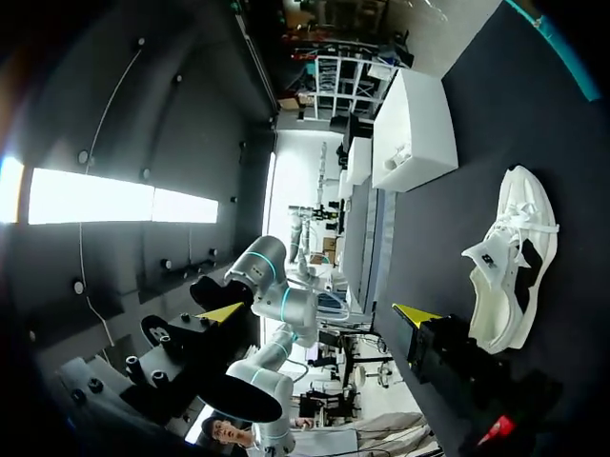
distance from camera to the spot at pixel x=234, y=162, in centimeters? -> Roughly 437.7 cm
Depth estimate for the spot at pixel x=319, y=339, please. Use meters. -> Roughly 2.076 m
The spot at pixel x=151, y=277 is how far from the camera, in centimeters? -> Roughly 206.9 cm
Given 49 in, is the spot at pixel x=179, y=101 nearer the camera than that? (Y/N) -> N
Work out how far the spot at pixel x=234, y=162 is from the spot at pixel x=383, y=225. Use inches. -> Roughly 175.7 in
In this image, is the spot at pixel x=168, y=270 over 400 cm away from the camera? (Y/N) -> N
